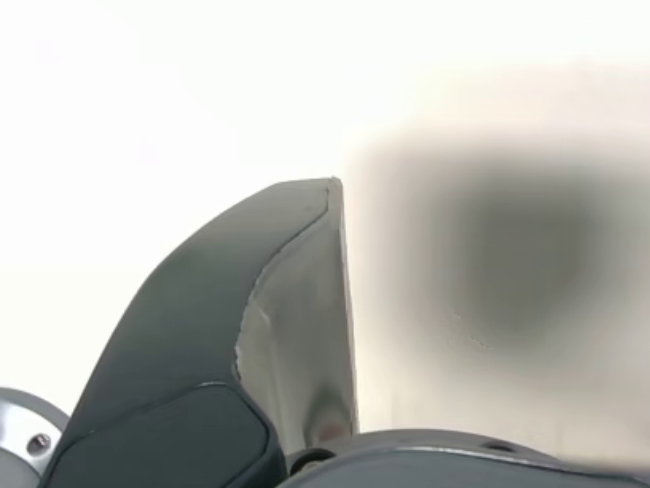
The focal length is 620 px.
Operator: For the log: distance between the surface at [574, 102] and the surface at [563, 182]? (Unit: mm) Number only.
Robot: 34
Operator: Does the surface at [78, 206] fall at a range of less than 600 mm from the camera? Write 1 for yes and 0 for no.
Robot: 1
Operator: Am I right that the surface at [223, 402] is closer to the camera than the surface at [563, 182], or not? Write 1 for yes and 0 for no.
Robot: 1
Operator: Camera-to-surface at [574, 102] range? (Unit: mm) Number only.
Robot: 251
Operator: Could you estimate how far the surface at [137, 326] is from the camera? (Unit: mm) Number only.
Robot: 85
